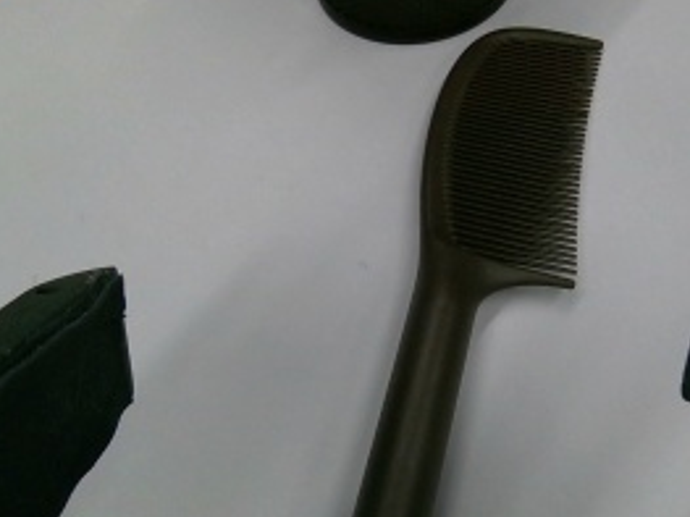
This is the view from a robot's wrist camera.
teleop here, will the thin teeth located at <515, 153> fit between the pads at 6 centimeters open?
yes
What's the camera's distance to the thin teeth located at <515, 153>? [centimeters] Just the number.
18.8
